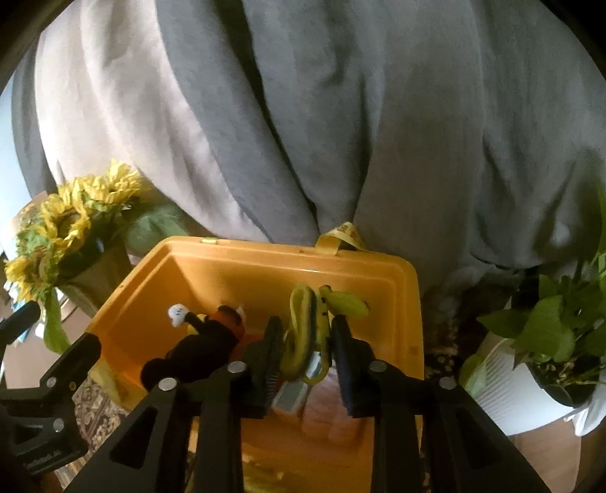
<question>Estimate how far from the lens pixel (x=133, y=347) is. A rough figure will do.</question>
<answer>8 inches</answer>
<question>Estimate how far from the lens pixel (x=402, y=248) is. A rough figure will do.</question>
<answer>8 inches</answer>
<question>Estimate how far from the lens pixel (x=261, y=187) is. A rough figure will do.</question>
<answer>9 inches</answer>
<question>Estimate how far from the lens pixel (x=356, y=181) is. A rough figure will do.</question>
<answer>8 inches</answer>
<question>Estimate how far from the lens pixel (x=342, y=166) is. A rough figure will do.</question>
<answer>8 inches</answer>
<question>Estimate how far from the lens pixel (x=149, y=245) is. A rough figure will do.</question>
<answer>10 inches</answer>
